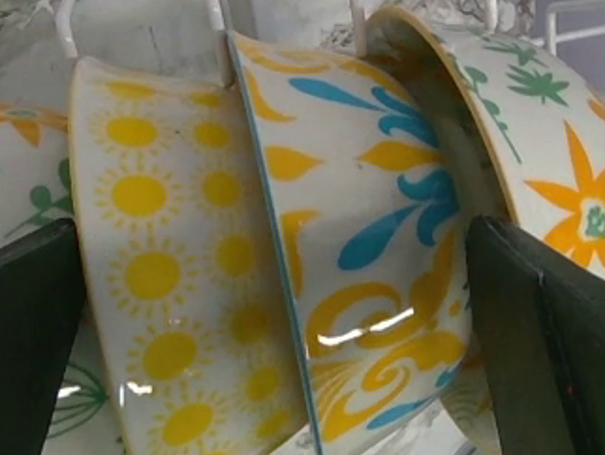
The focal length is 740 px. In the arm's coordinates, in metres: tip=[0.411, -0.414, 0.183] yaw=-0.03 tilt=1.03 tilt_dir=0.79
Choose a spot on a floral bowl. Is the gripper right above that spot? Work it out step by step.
Floral bowl: pixel (356, 179)
Where the gripper would land: (275, 233)
Offset right in the picture ~ 0.014 m
Offset up in the picture ~ 0.010 m
Picture right, in the arm's axes = (cos(yaw), sin(yaw)) = (cos(-0.03), sin(-0.03)) = (1.000, -0.030)
Picture up, in the arm's axes = (-sin(yaw), cos(yaw)) = (0.030, 1.000)
Move = offset right * picture right + offset up * picture up = 0.014 * (1.000, -0.030) + 0.010 * (0.030, 1.000) = (0.014, 0.010) m
Goal = tip + move = (0.411, -0.414) + (0.014, 0.010) = (0.425, -0.404) m
Distance to move = sqrt(0.014**2 + 0.010**2) = 0.017 m
Lined up (within 0.02 m)? 0.017 < 0.02, so yes
